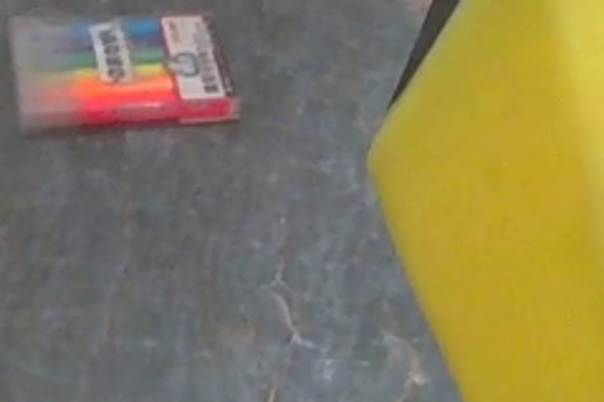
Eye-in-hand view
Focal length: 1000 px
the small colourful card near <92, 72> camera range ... 62.3 centimeters.
